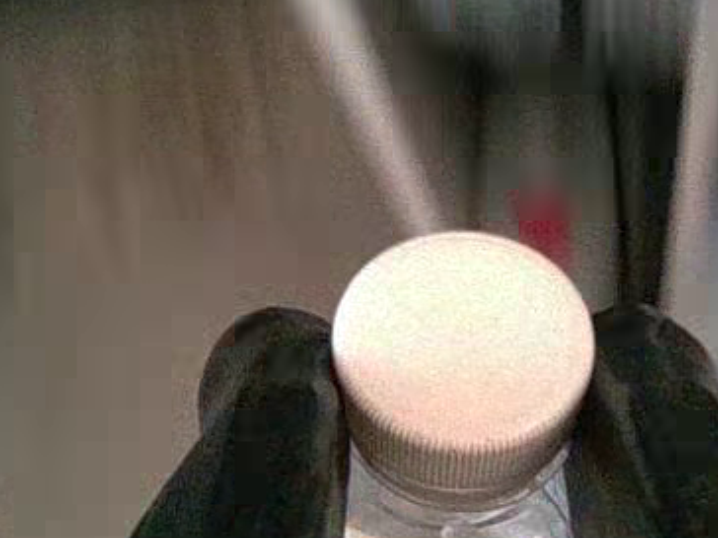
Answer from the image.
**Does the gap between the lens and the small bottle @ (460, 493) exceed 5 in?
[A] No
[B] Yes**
A

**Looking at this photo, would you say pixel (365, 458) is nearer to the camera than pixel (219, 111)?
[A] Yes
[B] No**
A

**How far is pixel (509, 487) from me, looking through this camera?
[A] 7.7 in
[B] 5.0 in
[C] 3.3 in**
C

